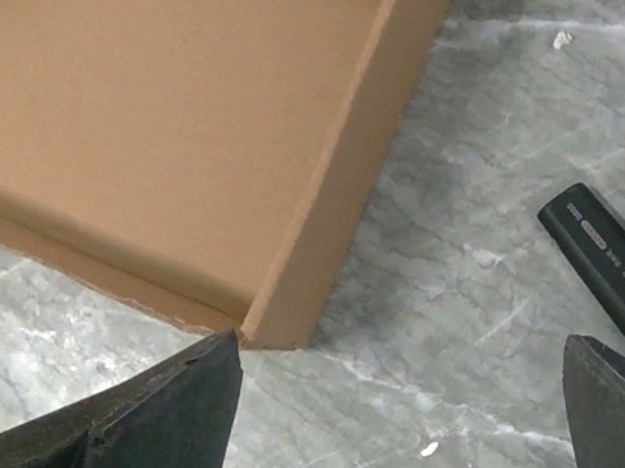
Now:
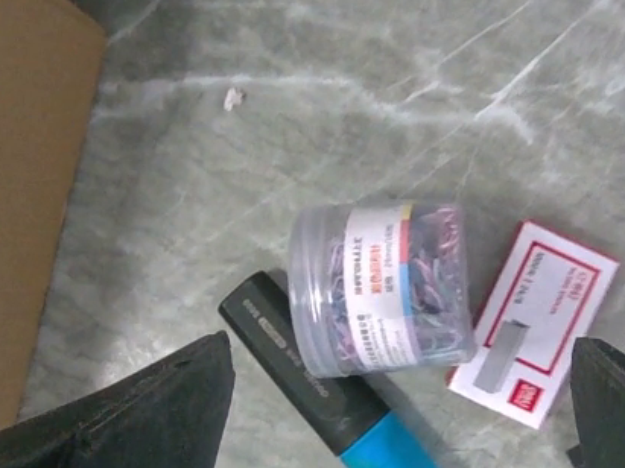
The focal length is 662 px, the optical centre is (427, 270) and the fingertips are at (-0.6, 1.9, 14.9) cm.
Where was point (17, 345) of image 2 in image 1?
[344, 235]
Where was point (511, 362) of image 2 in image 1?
out of view
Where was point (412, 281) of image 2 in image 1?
out of view
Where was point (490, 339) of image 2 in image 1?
out of view
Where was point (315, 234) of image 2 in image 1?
out of view
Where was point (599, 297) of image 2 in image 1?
out of view
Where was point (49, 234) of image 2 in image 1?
[386, 140]
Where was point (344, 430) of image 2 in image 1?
out of view
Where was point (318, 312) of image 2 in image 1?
out of view
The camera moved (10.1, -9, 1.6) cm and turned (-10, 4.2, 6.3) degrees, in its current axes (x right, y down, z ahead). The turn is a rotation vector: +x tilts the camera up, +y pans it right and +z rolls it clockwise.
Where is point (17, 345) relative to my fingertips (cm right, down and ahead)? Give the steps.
Match in image 1: (344, 235)
Lens distortion: small
Corrected for the turn = (344, 235) rotated by (10, -4.2, -6.3) degrees = (282, 128)
Parallax in x = 282 - 17 = 265 px
Pixels from centre = 282 - 427 = -145 px
Depth = (focal length * move right - pixels from centre * move ahead) / parallax = (662 * 10.1 - (-145) * 1.6) / 265 = (6686.2 - (-232)) / 265 = 6918.2 / 265 = 26.1 cm
Right of the camera = (x - centre x) * depth / focal length = (17 - 427) * 26.1 / 662 = -16.2 cm
Down from the camera = (y - centre y) * depth / focal length = (345 - 270) * 26.1 / 662 = 3.0 cm
Offset = (right, down, depth) - fingertips = (-16.2, 3.0, 26.1) - (-0.6, 1.9, 14.9) = (-15.6, 1.1, 11.2) cm
Between the fingers? no
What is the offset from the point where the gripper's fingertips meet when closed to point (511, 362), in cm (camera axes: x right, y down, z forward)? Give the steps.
Match in image 1: out of view, so can't triangulate
Depth ~ 24.2 cm
Right of the camera = (x - centre x) * depth / focal length = (511 - 427) * 24.2 / 662 = 3.1 cm
Down from the camera = (y - centre y) * depth / focal length = (362 - 270) * 24.2 / 662 = 3.4 cm
Offset = (right, down, depth) - fingertips = (3.1, 3.4, 24.2) - (-0.6, 1.9, 14.9) = (3.7, 1.5, 9.3) cm
Between the fingers? no
